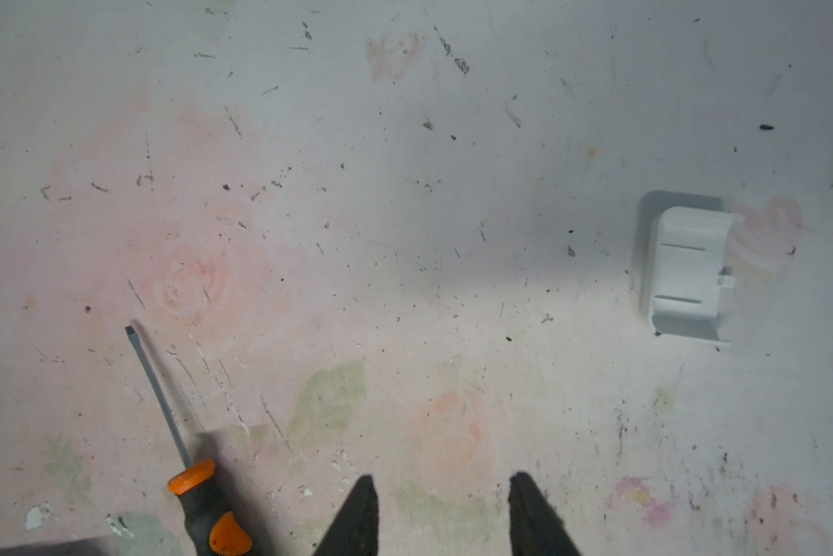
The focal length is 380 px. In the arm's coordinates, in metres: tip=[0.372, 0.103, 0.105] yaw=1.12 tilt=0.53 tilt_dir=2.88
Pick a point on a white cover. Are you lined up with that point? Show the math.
White cover: at (689, 274)
Going straight down, the gripper lands at: (454, 397)
Gap right in the picture ~ 0.110 m
Gap up in the picture ~ 0.057 m
Picture right, in the arm's axes = (cos(yaw), sin(yaw)) = (cos(1.12), sin(1.12)) = (0.436, 0.900)
Picture up, in the arm's axes = (-sin(yaw), cos(yaw)) = (-0.900, 0.436)
Move = gap right * picture right + gap up * picture up = 0.110 * (0.436, 0.900) + 0.057 * (-0.900, 0.436) = (-0.003, 0.124) m
Goal = tip + move = (0.372, 0.103) + (-0.003, 0.124) = (0.369, 0.227) m
Distance to move = sqrt((-0.003)**2 + 0.124**2) = 0.124 m
Lined up (within 0.02 m)? 0.124 >= 0.02, so no
